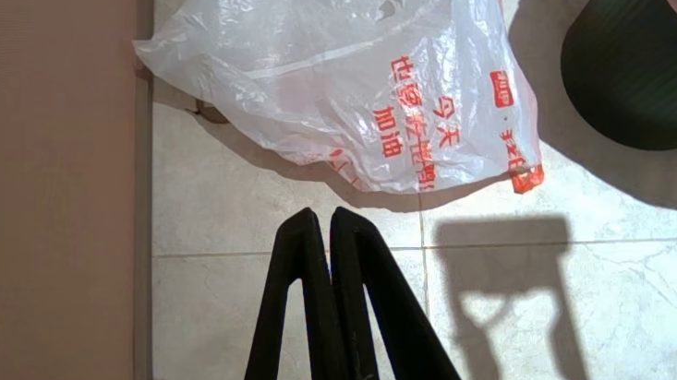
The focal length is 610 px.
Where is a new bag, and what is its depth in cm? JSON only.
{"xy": [363, 54], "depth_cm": 60.6}
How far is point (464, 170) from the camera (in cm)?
58.1
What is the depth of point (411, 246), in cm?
67.0
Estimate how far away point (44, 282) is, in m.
0.43
